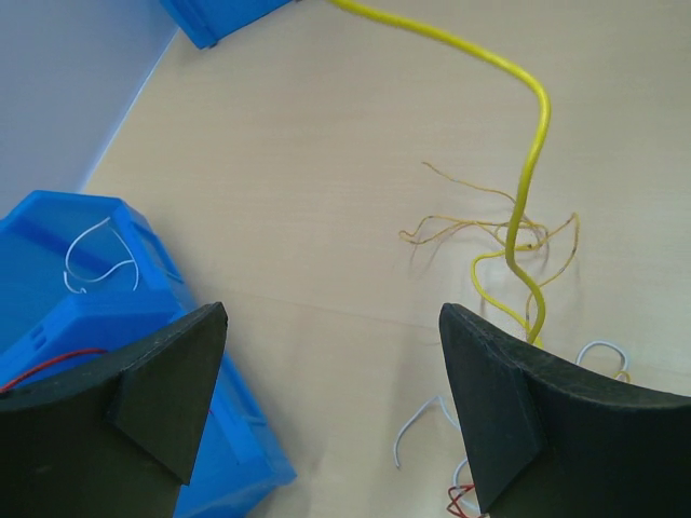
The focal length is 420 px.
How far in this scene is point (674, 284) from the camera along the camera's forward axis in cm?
25.1

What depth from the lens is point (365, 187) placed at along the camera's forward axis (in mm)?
369

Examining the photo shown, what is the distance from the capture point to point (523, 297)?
0.280m

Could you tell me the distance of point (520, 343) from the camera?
0.339 feet

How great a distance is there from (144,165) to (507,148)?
412 millimetres

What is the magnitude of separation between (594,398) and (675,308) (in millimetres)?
236

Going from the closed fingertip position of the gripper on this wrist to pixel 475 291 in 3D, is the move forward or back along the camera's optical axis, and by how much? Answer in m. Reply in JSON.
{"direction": "forward", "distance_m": 0.143}

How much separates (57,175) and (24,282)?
0.654 ft

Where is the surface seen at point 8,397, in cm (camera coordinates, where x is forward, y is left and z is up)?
(7.1, 5.8, -2.3)

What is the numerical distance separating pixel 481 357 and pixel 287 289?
25.7cm

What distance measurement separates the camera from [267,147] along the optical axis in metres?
0.439

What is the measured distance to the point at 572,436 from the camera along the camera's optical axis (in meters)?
0.064

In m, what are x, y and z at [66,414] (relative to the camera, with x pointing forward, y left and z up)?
(0.068, 0.046, -0.024)

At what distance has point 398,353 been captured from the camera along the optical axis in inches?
11.55

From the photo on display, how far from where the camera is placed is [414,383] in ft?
0.920

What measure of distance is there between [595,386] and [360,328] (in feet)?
0.788

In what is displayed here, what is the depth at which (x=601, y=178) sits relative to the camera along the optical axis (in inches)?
11.65

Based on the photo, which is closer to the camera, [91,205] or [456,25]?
[91,205]

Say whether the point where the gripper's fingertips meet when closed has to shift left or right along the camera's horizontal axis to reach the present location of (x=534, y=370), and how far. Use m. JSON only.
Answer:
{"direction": "right", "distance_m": 0.044}

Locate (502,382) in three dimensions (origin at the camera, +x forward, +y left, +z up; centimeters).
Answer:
(9.4, -3.4, -2.6)

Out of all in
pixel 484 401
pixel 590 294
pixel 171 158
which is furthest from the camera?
pixel 171 158

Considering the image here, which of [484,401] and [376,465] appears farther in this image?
[376,465]

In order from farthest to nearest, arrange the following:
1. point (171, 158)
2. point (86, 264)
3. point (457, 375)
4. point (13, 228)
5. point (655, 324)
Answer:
point (171, 158) → point (86, 264) → point (13, 228) → point (655, 324) → point (457, 375)

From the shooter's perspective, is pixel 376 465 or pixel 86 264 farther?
pixel 86 264

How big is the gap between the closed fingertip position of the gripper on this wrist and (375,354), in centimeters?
15.8

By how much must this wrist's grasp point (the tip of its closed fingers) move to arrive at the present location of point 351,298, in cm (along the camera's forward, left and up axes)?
(17.6, -0.8, -0.9)

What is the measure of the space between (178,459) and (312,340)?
212mm
